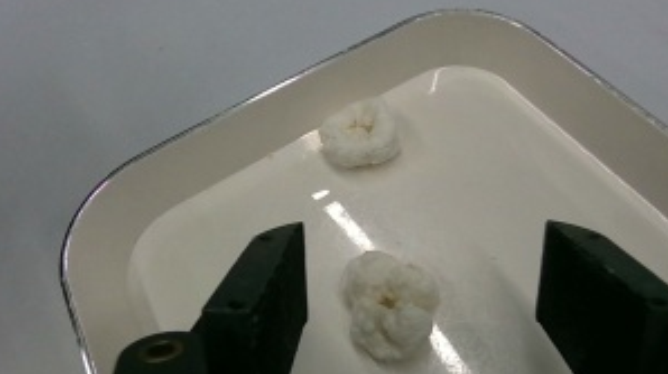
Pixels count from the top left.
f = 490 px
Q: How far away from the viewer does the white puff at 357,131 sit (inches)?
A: 5.8 in.
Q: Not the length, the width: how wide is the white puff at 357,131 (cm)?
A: 2.2 cm.
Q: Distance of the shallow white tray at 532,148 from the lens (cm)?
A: 14.8 cm.
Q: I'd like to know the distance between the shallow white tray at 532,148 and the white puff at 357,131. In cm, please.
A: 5.3 cm.
